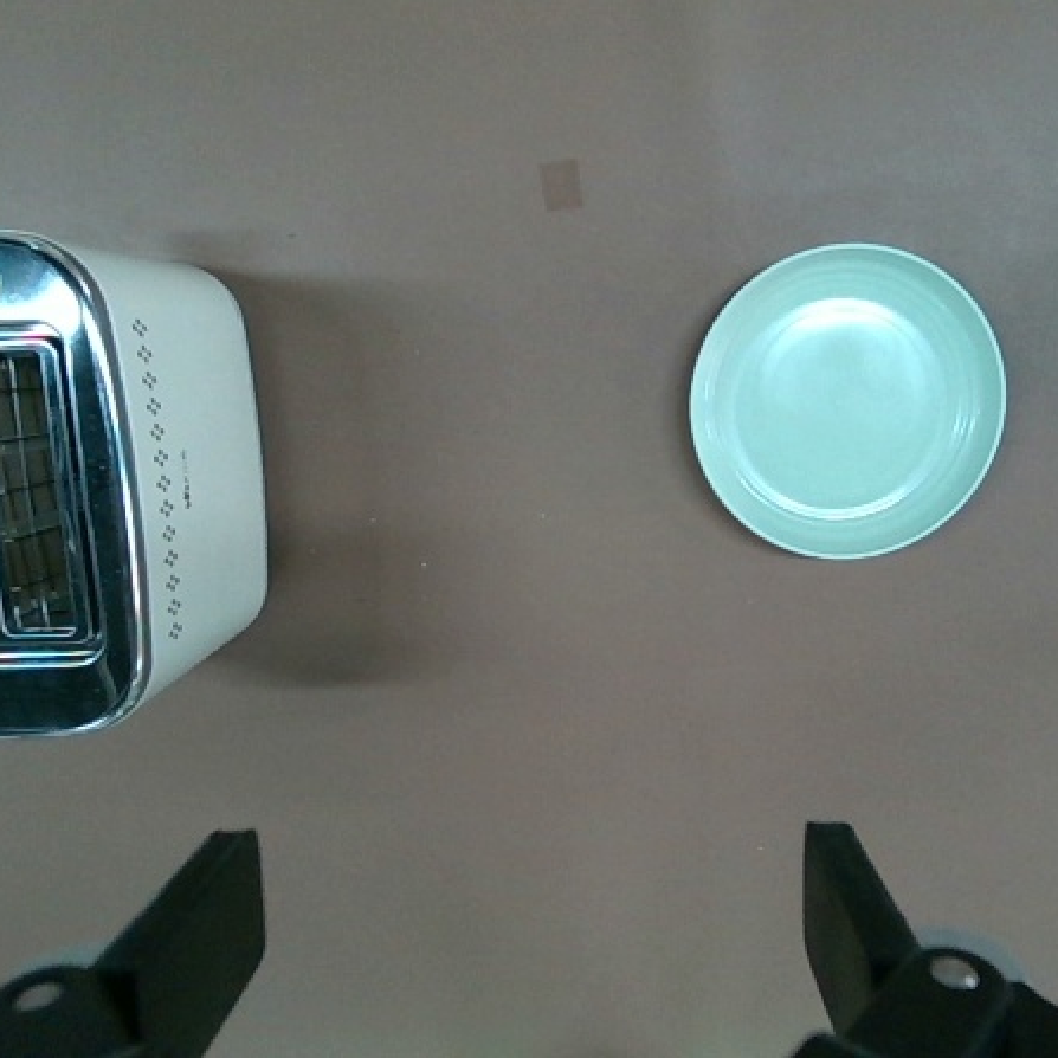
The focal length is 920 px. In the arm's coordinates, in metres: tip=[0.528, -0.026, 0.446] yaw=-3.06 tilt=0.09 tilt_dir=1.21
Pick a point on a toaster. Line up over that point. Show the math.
Toaster: pixel (50, 465)
Going straight down, the gripper lands at: (608, 476)
Error right in the picture ≈ -0.282 m
Error up in the picture ≈ 0.033 m
Picture right, in the arm's axes = (cos(yaw), sin(yaw)) = (cos(-3.06), sin(-3.06)) = (-0.997, -0.082)
Picture up, in the arm's axes = (-sin(yaw), cos(yaw)) = (0.082, -0.997)
Move = error right × picture right + error up × picture up = -0.282 × (-0.997, -0.082) + 0.033 × (0.082, -0.997) = (0.284, -0.010) m
Target = tip + move = (0.528, -0.026) + (0.284, -0.010) = (0.812, -0.036) m
Distance to move = √(0.284² + (-0.010)²) = 0.284 m
Lined up to begin with (within 0.02 m)? 0.284 ≥ 0.02, so no
